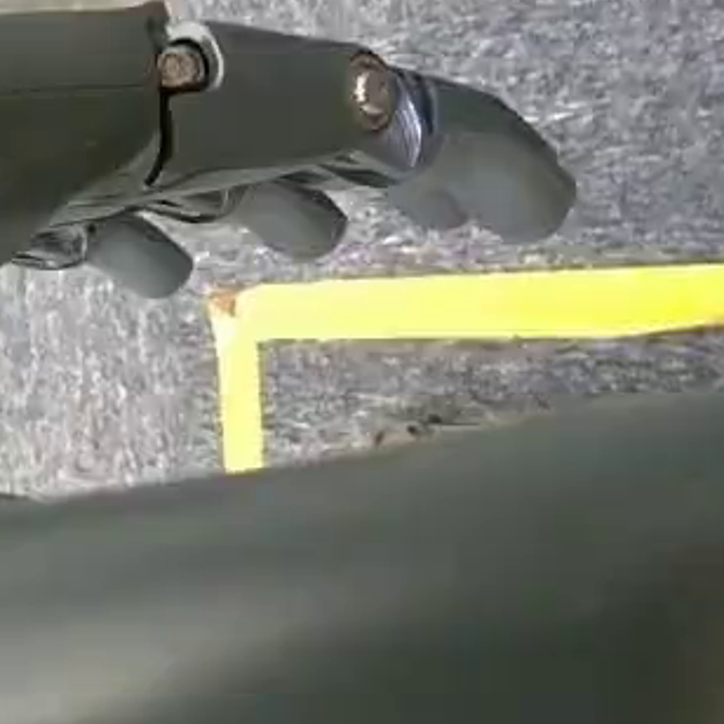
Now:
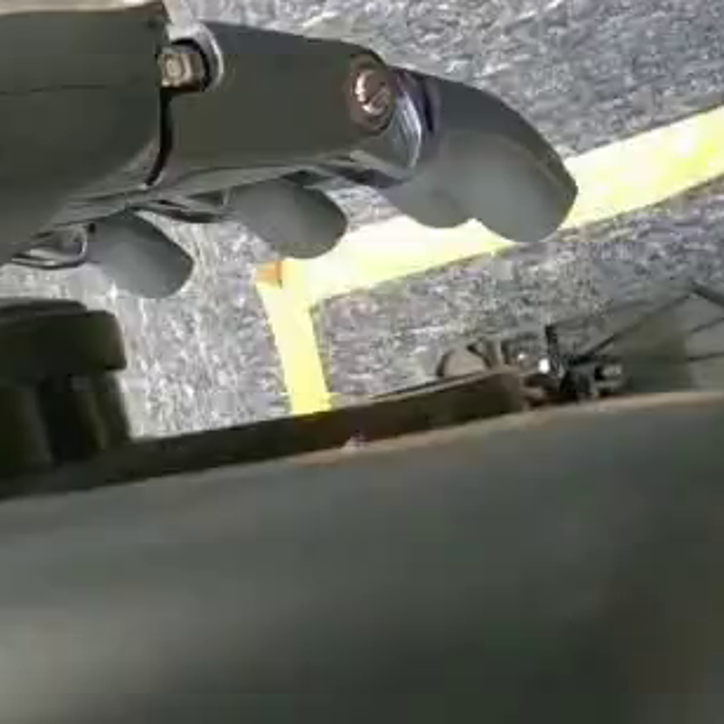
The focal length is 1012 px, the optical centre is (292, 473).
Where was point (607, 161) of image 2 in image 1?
[579, 284]
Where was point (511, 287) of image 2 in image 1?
[461, 379]
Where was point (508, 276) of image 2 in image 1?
[461, 367]
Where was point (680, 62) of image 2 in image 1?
[667, 209]
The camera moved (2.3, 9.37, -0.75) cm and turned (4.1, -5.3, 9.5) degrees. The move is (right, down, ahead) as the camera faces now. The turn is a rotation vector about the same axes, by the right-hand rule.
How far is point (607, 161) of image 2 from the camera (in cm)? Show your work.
Match in image 1: (579, 284)
Lens distortion: small
With the camera's turn undone = (579, 284) rotated by (-4.1, 5.3, -9.5) degrees = (648, 300)
Shift in y = 300 - 161 = 139 px
Pixels from centre = 300 - 473 = -173 px
Depth = (focal length · move down - pixels from centre · move ahead) / shift = (1012 · 9.37 - (-173) · (-0.75)) / 139 = (9482.44 - 129.75) / 139 = 9352.69 / 139 = 67.3 cm
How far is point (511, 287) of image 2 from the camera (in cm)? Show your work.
Match in image 1: (461, 379)
Lens distortion: small
With the camera's turn undone = (461, 379) rotated by (-4.1, 5.3, -9.5) degrees = (545, 416)
Shift in y = 416 - 287 = 129 px
Pixels from centre = 416 - 473 = -57 px
Depth = (focal length · move down - pixels from centre · move ahead) / shift = (1012 · 9.37 - (-57) · (-0.75)) / 129 = (9482.44 - 42.75) / 129 = 9439.69 / 129 = 73.2 cm
